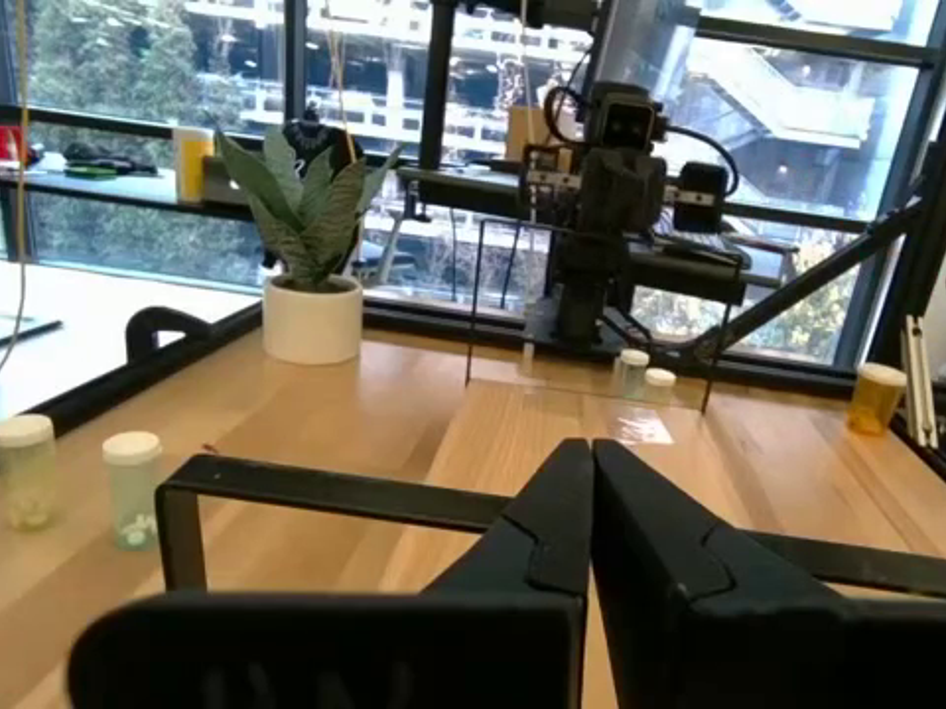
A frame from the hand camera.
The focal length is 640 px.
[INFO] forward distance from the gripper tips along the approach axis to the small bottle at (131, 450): 20 cm
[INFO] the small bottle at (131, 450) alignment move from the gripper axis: left by 22 cm; down by 10 cm
